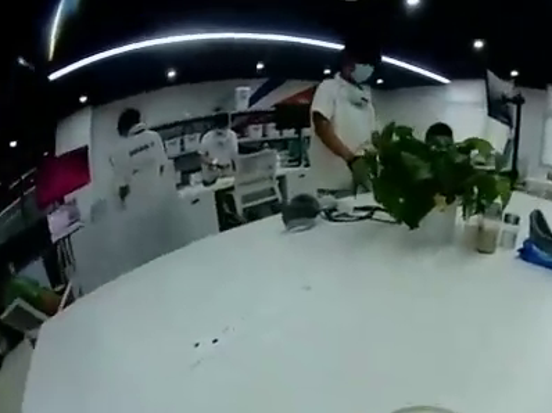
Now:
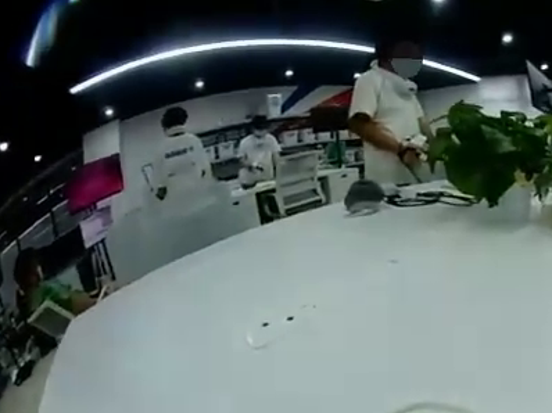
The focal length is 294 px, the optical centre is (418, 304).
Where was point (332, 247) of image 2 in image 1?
[262, 267]
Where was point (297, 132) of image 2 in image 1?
[262, 126]
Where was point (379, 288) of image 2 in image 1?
[289, 314]
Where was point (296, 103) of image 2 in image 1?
[264, 96]
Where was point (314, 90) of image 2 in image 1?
[282, 84]
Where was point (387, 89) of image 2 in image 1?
[342, 97]
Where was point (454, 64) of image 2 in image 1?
[424, 66]
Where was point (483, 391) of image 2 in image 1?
[343, 411]
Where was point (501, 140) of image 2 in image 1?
[419, 167]
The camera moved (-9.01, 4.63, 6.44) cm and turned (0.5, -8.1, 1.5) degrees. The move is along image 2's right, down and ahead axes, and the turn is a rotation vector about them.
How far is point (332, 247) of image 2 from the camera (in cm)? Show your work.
Same point in image 1: (262, 267)
Lens distortion: too large to triangulate
Depth ≈ 57.1 cm
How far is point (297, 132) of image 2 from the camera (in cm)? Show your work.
Same point in image 1: (262, 126)
Lens distortion: too large to triangulate
Depth ≈ 438.9 cm
